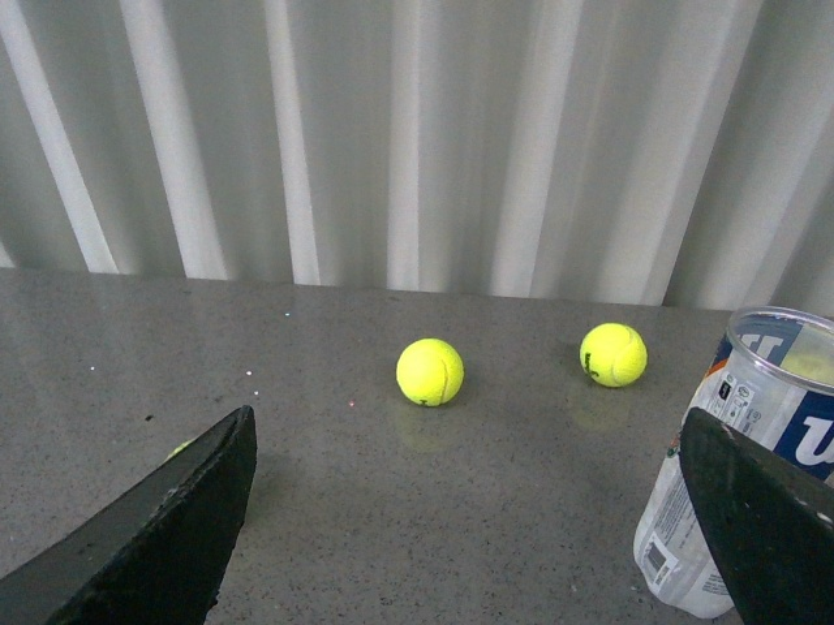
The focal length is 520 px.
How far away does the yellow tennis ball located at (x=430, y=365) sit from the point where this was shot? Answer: I'd estimate 20.0 in.
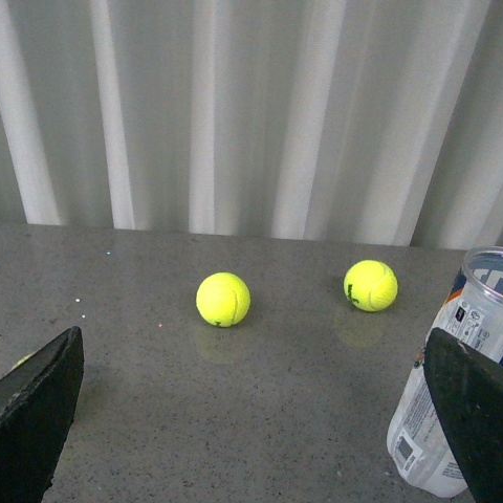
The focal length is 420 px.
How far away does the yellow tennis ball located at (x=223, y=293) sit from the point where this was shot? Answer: I'd estimate 20.0 in.
